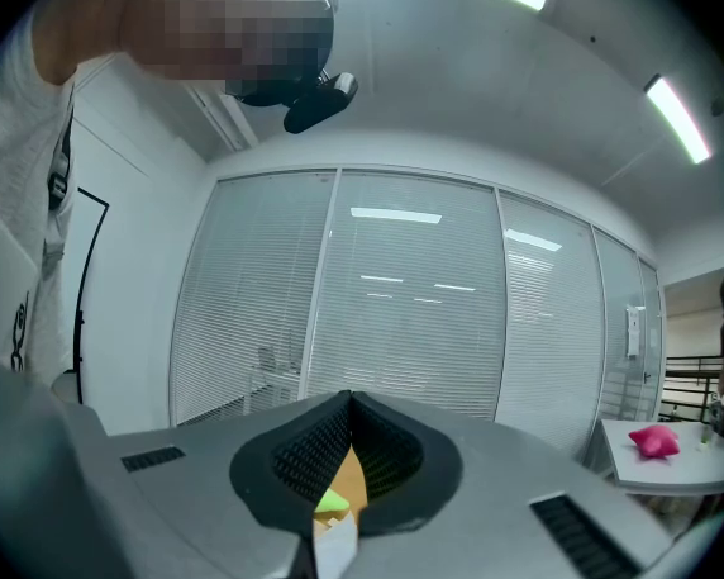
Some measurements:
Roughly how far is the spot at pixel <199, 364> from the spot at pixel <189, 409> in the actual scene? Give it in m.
0.428 meters
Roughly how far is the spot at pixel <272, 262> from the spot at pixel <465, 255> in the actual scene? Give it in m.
1.247 meters
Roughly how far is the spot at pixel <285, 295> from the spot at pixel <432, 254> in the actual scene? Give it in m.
0.948 meters
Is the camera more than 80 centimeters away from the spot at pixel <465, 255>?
yes
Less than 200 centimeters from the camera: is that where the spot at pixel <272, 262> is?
yes
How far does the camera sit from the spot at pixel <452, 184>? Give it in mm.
1249 millimeters
